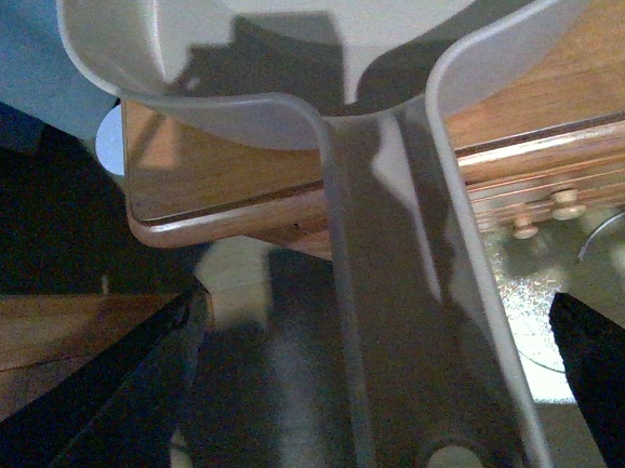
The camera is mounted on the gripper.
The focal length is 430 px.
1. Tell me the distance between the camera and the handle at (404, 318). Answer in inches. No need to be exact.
Roughly 4 inches
